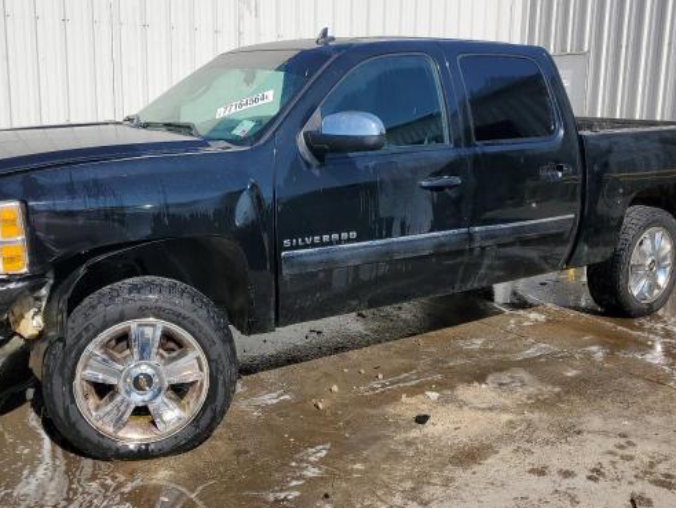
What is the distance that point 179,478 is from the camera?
3.07 m

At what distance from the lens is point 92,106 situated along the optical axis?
737 centimetres

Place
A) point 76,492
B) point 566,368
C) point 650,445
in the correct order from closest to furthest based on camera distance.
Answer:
point 76,492 < point 650,445 < point 566,368

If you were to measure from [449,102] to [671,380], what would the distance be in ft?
6.52

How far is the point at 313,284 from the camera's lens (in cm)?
354

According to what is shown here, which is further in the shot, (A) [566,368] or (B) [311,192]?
(A) [566,368]

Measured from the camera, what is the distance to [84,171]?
9.60ft

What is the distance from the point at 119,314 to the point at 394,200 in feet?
4.83

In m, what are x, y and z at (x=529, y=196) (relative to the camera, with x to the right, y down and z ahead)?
(1.10, -0.33, 4.30)

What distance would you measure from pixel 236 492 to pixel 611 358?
103 inches

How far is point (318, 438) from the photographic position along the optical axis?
11.4 ft

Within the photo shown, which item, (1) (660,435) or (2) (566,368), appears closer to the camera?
(1) (660,435)

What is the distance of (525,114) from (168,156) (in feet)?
7.34

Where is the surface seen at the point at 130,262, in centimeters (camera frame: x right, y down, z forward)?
(-93, 4, 327)

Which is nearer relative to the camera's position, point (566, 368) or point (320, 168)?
point (320, 168)

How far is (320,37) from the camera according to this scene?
13.3 feet

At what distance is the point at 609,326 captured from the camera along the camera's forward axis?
515 cm

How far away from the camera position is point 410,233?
383cm

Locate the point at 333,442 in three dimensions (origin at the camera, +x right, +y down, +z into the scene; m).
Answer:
(-0.02, 0.87, 3.43)

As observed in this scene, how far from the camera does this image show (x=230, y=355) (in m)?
3.29

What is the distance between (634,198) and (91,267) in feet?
12.3

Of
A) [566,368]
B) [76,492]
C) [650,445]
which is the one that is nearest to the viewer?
[76,492]

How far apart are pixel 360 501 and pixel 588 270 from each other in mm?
3006
